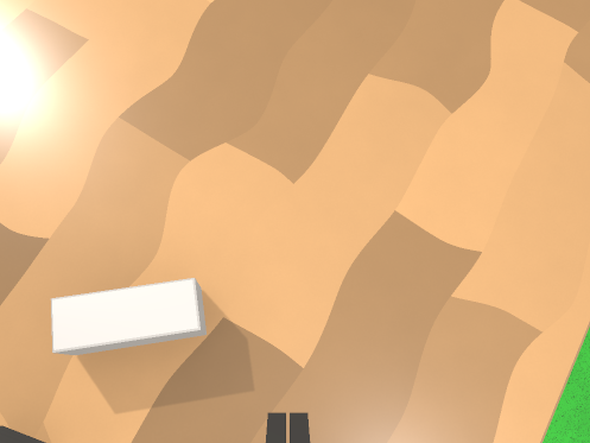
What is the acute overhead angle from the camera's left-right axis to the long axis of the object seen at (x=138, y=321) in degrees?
Around 10°.

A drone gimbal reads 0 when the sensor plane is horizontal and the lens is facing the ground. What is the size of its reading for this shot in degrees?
Around 19°.

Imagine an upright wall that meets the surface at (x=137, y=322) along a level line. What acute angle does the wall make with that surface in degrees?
Around 90°.

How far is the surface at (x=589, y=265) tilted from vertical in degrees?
Around 90°.

